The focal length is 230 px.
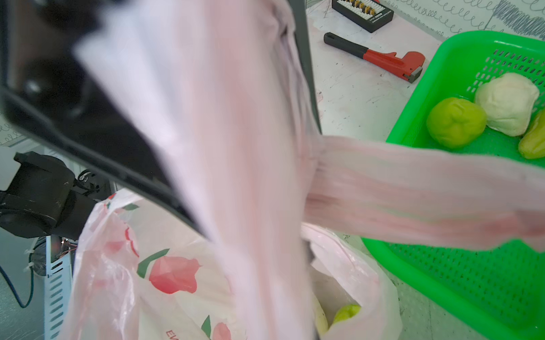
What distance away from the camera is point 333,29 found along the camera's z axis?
1.751 ft

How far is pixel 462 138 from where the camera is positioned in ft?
1.006

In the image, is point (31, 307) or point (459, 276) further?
point (31, 307)

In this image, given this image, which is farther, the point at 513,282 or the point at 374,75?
the point at 374,75

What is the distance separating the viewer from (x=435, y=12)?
47.5cm

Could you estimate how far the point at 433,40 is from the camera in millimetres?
459

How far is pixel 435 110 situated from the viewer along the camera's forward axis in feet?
1.047

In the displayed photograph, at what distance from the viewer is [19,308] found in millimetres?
365

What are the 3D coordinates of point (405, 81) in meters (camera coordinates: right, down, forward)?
(0.259, -0.162, 0.425)

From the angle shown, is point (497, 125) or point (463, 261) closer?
point (463, 261)

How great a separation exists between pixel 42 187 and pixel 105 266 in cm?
25.2

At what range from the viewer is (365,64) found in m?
0.465

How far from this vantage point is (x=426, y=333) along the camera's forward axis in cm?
25.4

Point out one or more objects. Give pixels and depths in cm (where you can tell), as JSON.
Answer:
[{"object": "green pear", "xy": [346, 313]}, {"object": "green basket", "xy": [493, 270], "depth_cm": 26.2}, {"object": "red wrench", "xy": [388, 57], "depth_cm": 43.8}]

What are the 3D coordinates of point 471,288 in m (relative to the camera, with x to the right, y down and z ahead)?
(0.243, 0.135, 0.260)

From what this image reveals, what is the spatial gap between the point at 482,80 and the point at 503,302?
30.8 centimetres

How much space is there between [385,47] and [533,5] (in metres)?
0.223

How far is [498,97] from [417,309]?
295 millimetres
